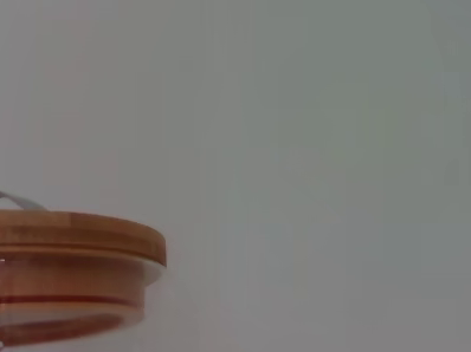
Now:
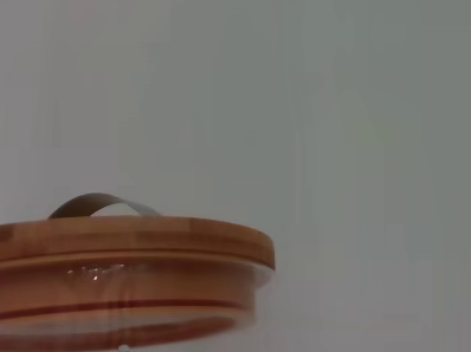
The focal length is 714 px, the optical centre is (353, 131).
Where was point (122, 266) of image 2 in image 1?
[3, 261]
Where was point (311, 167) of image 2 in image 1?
[210, 164]
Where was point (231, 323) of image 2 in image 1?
[118, 320]
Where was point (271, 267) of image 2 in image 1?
[162, 263]
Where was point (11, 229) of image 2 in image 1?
out of view
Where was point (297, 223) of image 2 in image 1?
[194, 221]
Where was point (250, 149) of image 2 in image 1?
[147, 146]
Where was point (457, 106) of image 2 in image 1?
[355, 107]
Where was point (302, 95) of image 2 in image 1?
[202, 92]
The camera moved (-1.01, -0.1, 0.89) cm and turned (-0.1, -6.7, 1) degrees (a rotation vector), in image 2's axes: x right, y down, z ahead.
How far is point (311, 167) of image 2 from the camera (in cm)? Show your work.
In image 1: (210, 164)
Lens distortion: small
Without the rotation = (210, 164) rotated by (0.1, 6.7, -1) degrees = (296, 164)
Parallax in x = 296 - 311 = -15 px
Pixels from centre = 296 - 353 = -57 px
Depth = (focal length × move right - pixels from centre × move ahead) / parallax = (714 × (-1.01) - (-57) × 0.89) / (-15) = (-721.14 - (-50.73)) / (-15) = -670.41 / (-15) = 44.7 cm
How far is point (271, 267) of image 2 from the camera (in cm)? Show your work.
In image 1: (162, 263)
Lens distortion: small
Without the rotation = (162, 263) rotated by (0.1, 6.7, -1) degrees = (251, 261)
Parallax in x = 251 - 271 = -20 px
Pixels from centre = 251 - 353 = -102 px
Depth = (focal length × move right - pixels from centre × move ahead) / parallax = (714 × (-1.01) - (-102) × 0.89) / (-20) = (-721.14 - (-90.78)) / (-20) = -630.36 / (-20) = 31.5 cm
